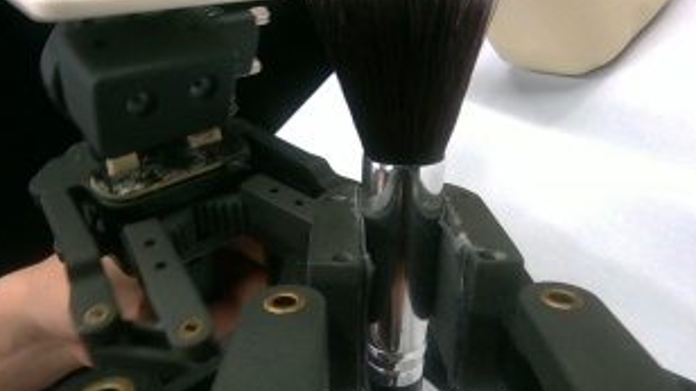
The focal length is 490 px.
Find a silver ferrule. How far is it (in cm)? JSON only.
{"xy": [401, 188], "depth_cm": 8.8}
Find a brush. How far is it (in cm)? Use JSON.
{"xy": [401, 21], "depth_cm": 7.3}
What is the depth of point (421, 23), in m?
0.073
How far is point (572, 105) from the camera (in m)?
0.250
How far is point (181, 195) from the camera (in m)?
0.155
